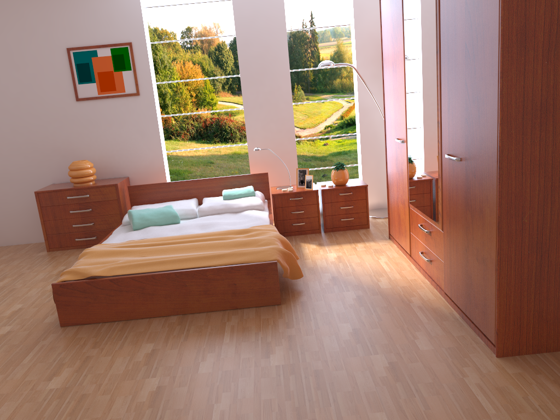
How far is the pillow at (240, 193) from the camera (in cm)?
472.8
